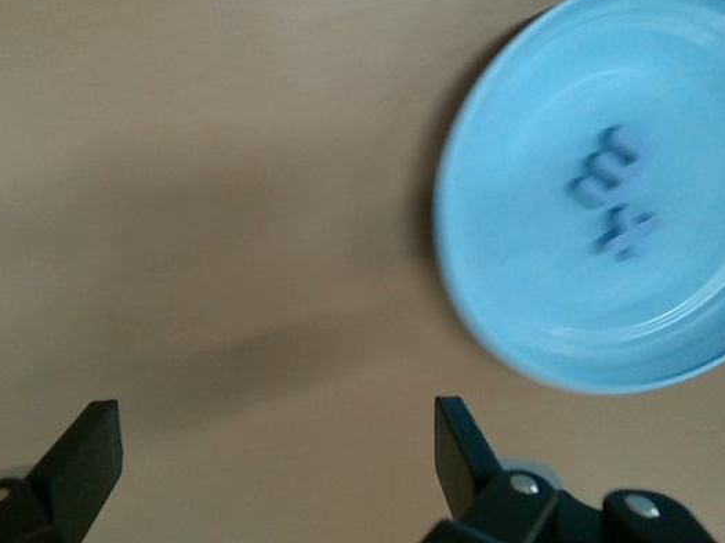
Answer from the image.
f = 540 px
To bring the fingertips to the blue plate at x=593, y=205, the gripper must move 0.150 m to the right, 0.052 m up and 0.103 m forward.
